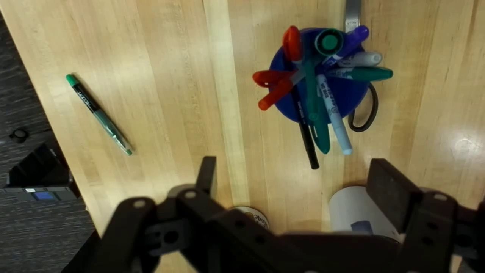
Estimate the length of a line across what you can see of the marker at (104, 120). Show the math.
Actual size: about 13.1 cm
Edges: (68, 74), (131, 154)
Size in pixels = sqrt((131 - 68)^2 + (154 - 74)^2) = 102 px
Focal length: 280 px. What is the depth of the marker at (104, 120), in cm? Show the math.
Depth = focal length * actual size / size in pixels = 280 * 13.1 / 102 = 36.0 cm
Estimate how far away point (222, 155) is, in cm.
38.4
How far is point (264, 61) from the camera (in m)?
0.319
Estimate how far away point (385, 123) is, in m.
0.332
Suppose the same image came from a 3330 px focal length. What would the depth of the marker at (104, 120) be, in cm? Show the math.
Depth = focal length * actual size / size in pixels = 3330 * 13.1 / 102 = 427.7 cm
